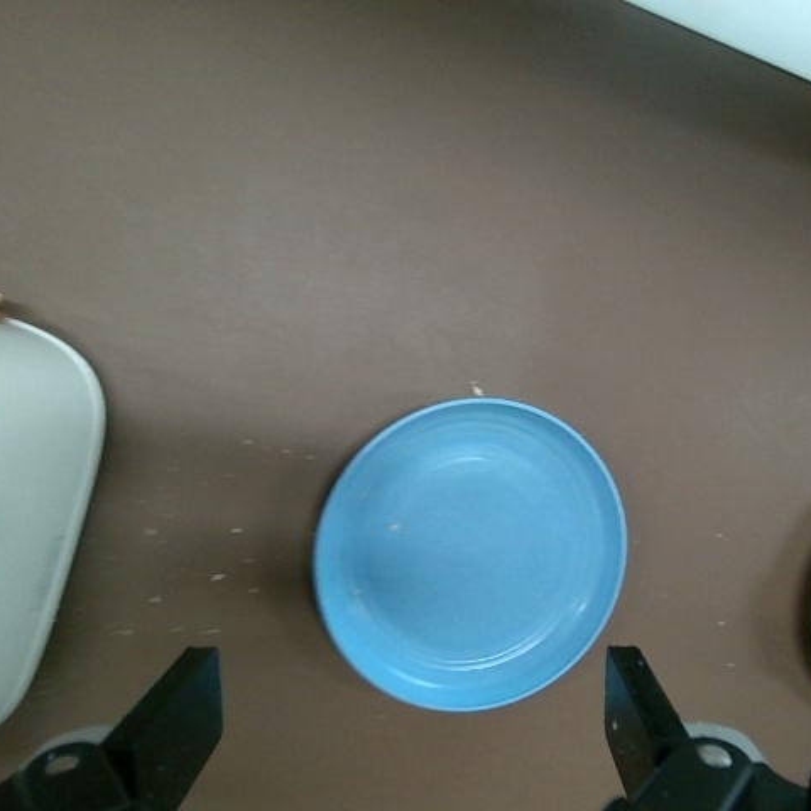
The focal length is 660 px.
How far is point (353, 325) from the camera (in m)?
0.40
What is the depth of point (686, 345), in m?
0.46
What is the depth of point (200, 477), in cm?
38.5
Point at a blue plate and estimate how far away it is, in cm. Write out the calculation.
Pixel: (472, 539)
Opposite edges: (470, 399), (470, 710)
Apparent size = 710 - 399 = 311 px
Real size ≈ 19.9 cm
Depth = focal length * real size / apparent size = 660 * 19.9 / 311 = 42.2 cm
